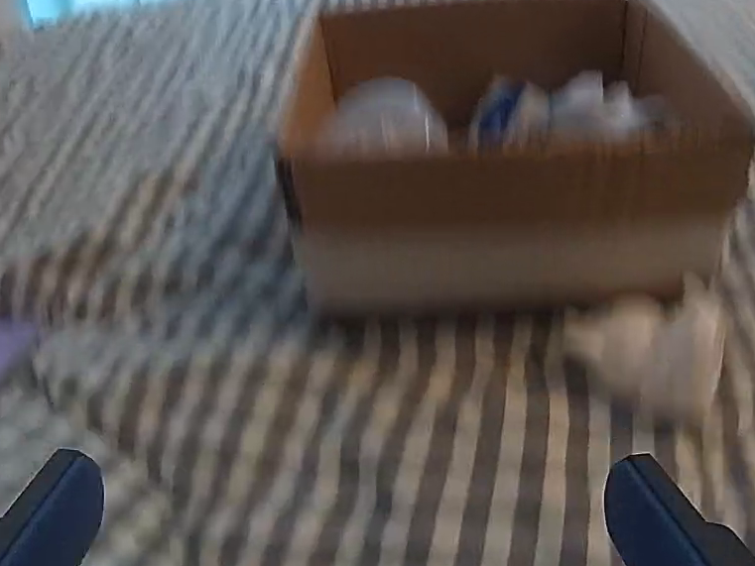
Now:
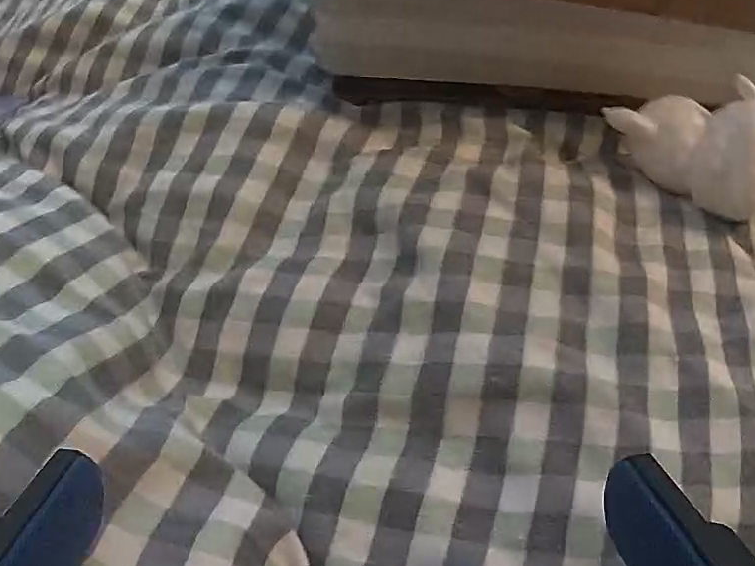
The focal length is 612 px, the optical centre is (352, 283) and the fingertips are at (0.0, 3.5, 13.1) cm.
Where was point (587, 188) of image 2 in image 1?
[543, 415]
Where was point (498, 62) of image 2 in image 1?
[464, 285]
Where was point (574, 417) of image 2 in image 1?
out of view
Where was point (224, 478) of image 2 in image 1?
out of view
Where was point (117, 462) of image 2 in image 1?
out of view
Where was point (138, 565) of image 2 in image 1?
out of view
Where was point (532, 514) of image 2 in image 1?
out of view
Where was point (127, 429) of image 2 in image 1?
out of view
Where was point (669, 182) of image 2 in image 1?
[623, 386]
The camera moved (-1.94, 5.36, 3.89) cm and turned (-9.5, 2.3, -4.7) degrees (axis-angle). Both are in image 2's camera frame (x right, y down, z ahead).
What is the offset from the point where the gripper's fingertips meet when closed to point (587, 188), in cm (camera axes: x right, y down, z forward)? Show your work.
In image 1: (543, 415)
Lens distortion: too large to triangulate
Estimated depth ≈ 20.7 cm
Right of the camera ≈ 8.5 cm
Down from the camera ≈ -3.4 cm
Offset = (right, down, depth) − fingertips = (8.5, -3.4, 20.7) − (0.0, 3.5, 13.1) = (8.5, -6.9, 7.6) cm
Is that point where the fingertips would close? no
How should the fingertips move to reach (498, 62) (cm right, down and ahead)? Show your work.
In image 1: (464, 285)
Lens distortion: too large to triangulate
Estimated depth ≈ 24.3 cm
Right of the camera ≈ 6.2 cm
Down from the camera ≈ -9.4 cm
Offset = (right, down, depth) − fingertips = (6.2, -9.4, 24.3) − (0.0, 3.5, 13.1) = (6.2, -12.9, 11.2) cm
Is that point where the fingertips would close? no
